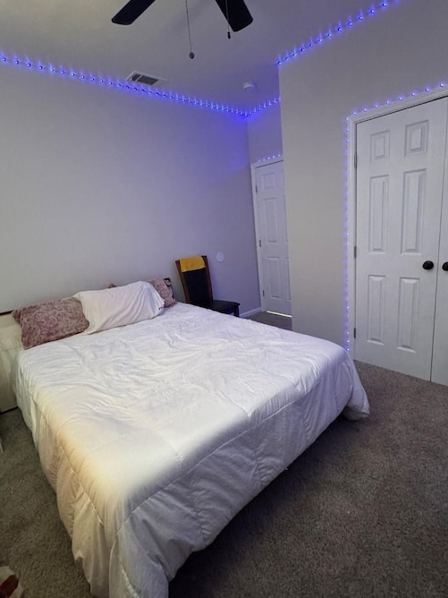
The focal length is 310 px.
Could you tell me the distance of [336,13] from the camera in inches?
86.7

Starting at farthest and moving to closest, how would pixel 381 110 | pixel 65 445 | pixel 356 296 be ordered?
pixel 356 296 → pixel 381 110 → pixel 65 445

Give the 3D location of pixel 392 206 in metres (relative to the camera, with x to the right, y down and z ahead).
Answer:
(1.32, -0.73, 2.40)

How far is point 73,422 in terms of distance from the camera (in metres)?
1.32

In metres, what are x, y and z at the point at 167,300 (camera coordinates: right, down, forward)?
(-0.56, 0.01, 3.12)

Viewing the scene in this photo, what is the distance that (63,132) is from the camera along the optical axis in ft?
8.84

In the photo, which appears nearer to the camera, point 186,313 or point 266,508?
point 266,508

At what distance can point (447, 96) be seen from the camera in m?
2.00

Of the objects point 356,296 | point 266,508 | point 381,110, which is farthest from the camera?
point 356,296

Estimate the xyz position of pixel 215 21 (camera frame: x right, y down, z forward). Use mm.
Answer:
(-62, -1947, 2108)

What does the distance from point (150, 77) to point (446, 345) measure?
3.39 meters

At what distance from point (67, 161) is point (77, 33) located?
3.13ft

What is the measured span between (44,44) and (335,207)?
261cm

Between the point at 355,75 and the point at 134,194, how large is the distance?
2206mm

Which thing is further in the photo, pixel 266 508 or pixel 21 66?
pixel 21 66

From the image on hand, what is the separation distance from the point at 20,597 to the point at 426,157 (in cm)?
323

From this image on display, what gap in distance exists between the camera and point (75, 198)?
2.81m

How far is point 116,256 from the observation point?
3.10 m

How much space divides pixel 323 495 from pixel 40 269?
2666 mm

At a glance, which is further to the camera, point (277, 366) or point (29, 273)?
point (29, 273)

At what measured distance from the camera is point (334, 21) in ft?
7.49

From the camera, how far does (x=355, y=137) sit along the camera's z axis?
2.49 m

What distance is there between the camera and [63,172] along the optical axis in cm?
273
